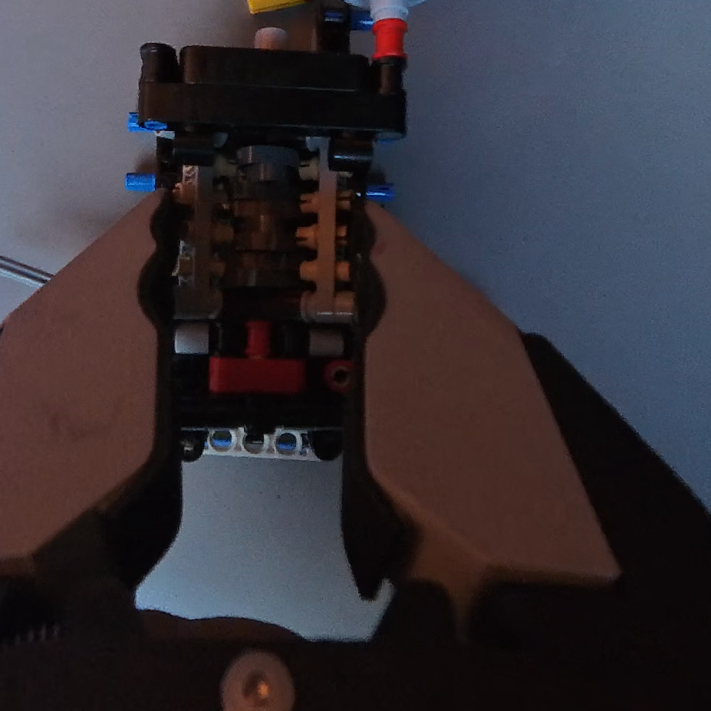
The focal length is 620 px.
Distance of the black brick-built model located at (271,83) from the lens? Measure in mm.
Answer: 116 mm
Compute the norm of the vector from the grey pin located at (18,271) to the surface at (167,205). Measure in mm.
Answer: 62 mm
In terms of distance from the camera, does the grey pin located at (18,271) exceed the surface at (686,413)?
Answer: No
